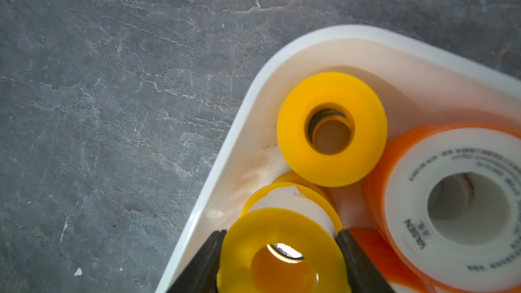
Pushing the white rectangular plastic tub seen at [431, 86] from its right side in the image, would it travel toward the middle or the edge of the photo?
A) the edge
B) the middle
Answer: B) the middle
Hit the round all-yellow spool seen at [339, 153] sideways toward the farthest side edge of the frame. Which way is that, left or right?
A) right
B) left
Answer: B) left
